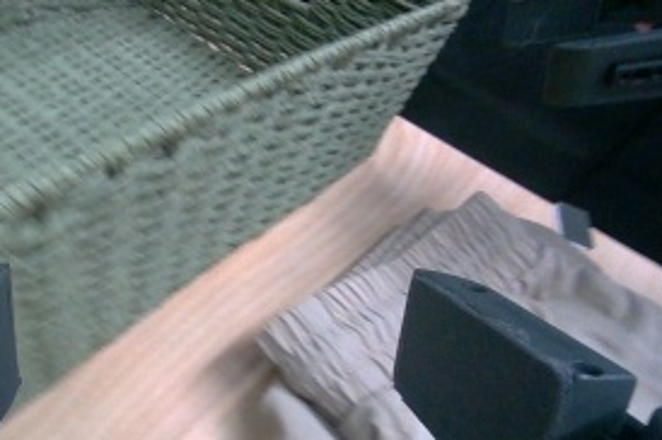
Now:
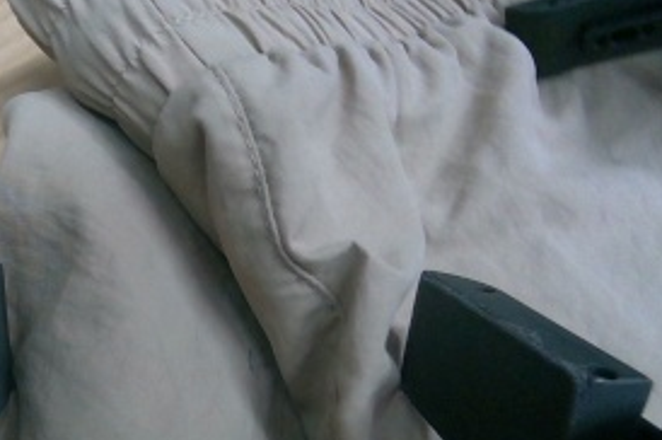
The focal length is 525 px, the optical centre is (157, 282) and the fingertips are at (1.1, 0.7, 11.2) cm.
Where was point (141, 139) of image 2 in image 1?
[332, 414]
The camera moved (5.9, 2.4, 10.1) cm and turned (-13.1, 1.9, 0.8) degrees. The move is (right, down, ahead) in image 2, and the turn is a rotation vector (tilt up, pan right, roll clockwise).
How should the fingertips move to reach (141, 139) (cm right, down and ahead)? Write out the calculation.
In image 1: (332, 414)
Lens distortion: small
Corrected for the turn = (332, 414) rotated by (13.1, -1.9, -0.8) degrees = (309, 288)
Parallax in x = 309 - 141 = 168 px
Pixels from centre = 309 - 157 = 152 px
Depth = (focal length * move right - pixels from centre * move ahead) / parallax = (525 * 5.9 - 152 * 10.1) / 168 = (3097.5 - 1535.2) / 168 = 1562.3 / 168 = 9.3 cm
Right of the camera = (x - centre x) * depth / focal length = (141 - 157) * 9.3 / 525 = -0.3 cm
Down from the camera = (y - centre y) * depth / focal length = (139 - 282) * 9.3 / 525 = -2.5 cm
From the fingertips = (right, down, depth) - fingertips = (-0.3, -2.5, 9.3) - (1.1, 0.7, 11.2) = (-1.4, -3.2, -1.9) cm
Between the fingers? no
